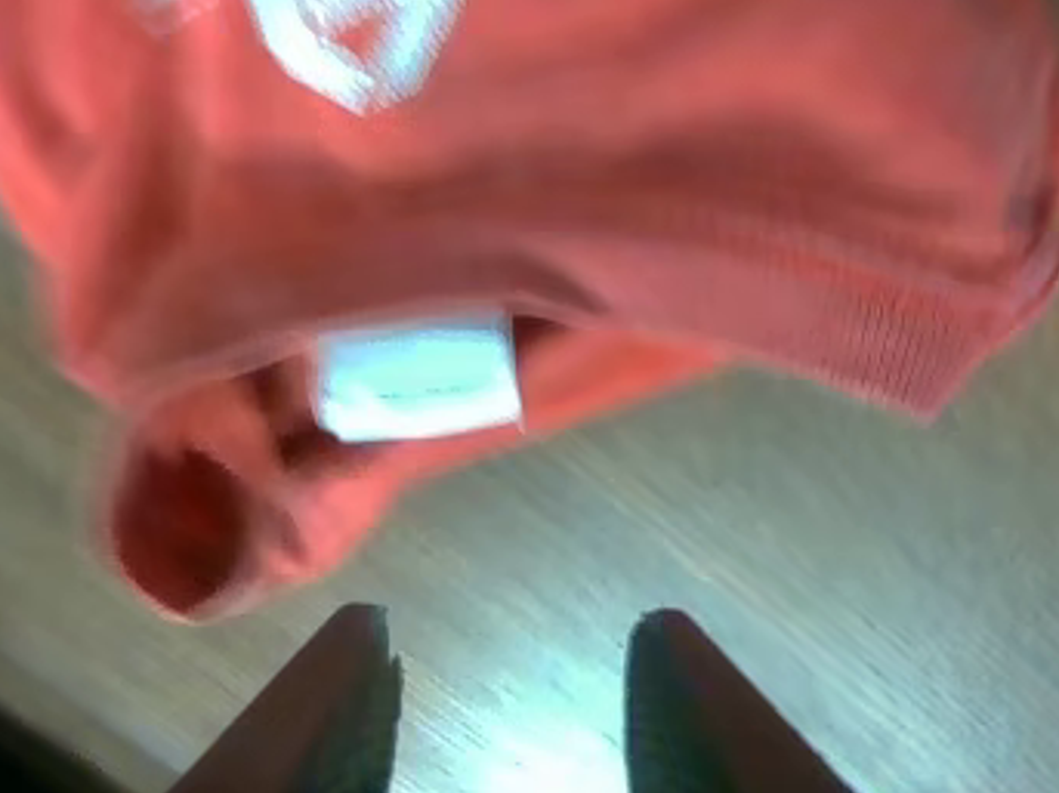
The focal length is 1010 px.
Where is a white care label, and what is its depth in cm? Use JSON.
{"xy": [415, 381], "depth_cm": 16.6}
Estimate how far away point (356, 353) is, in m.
0.165
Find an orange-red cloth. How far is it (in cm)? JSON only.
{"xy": [415, 29], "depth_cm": 16.0}
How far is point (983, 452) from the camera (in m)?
0.222
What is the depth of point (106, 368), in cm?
18.0
